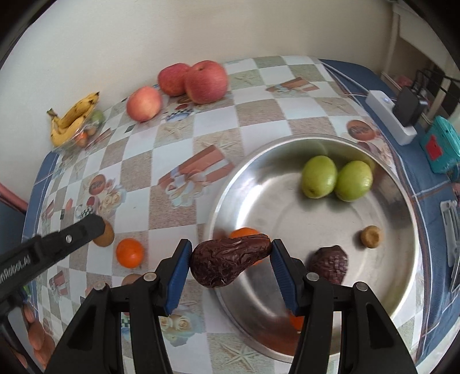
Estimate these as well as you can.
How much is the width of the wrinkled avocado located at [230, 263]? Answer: roughly 2.7 cm
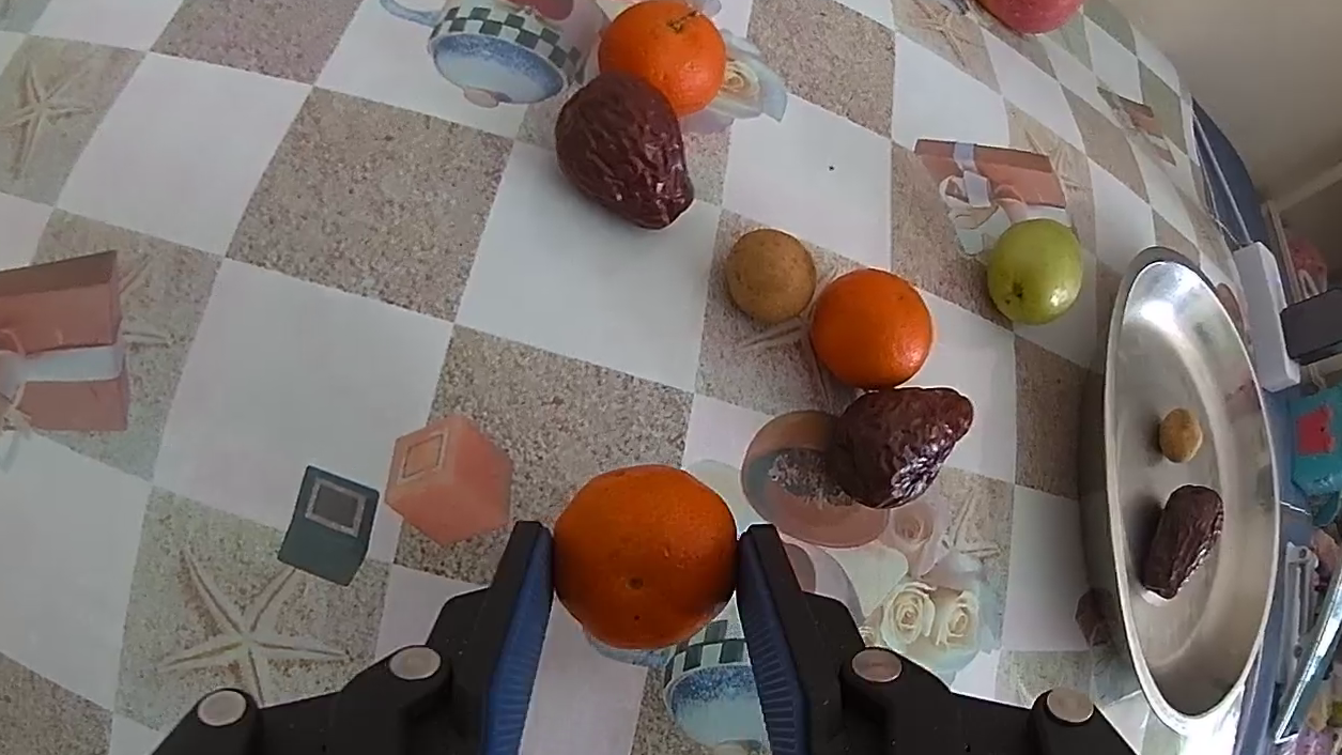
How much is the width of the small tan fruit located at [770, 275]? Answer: roughly 2.7 cm
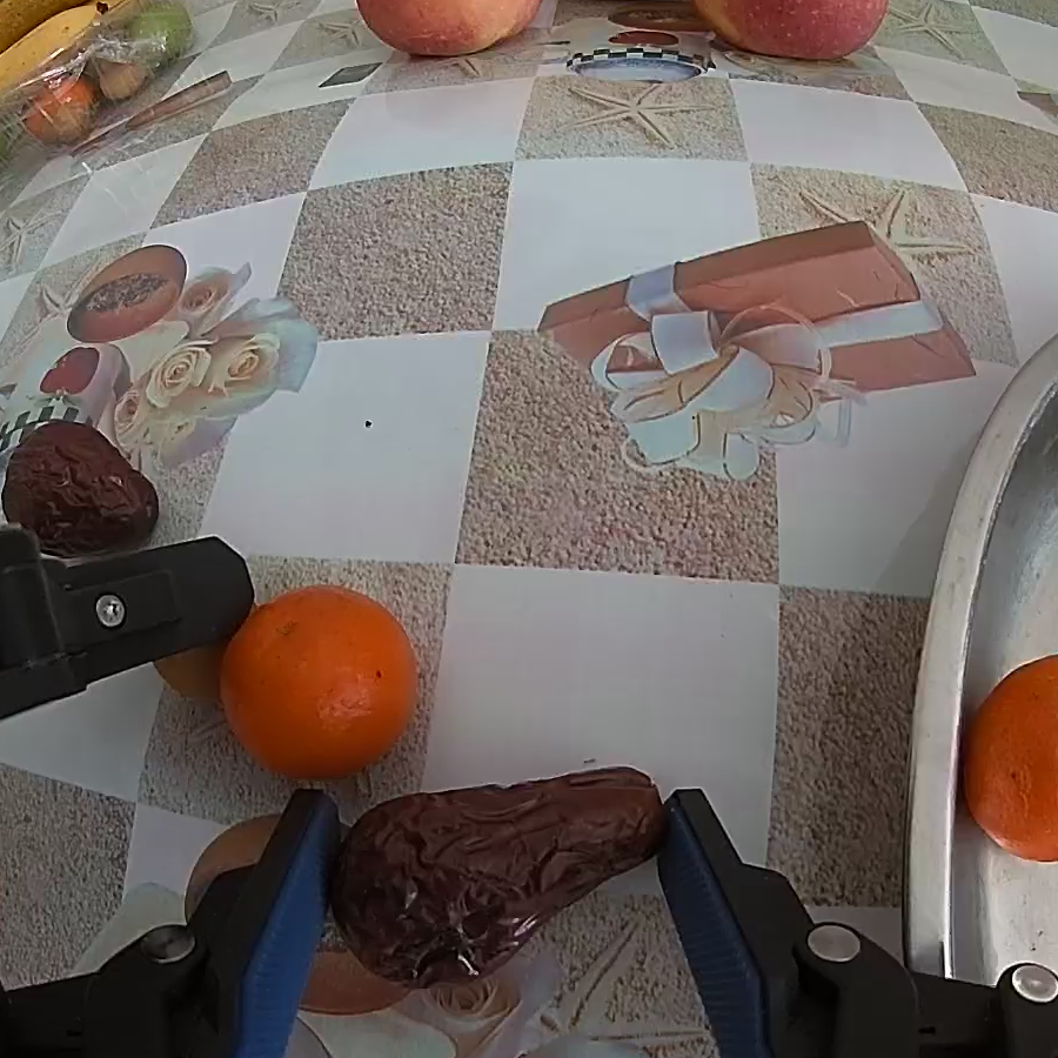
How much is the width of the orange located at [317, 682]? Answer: roughly 3.4 cm
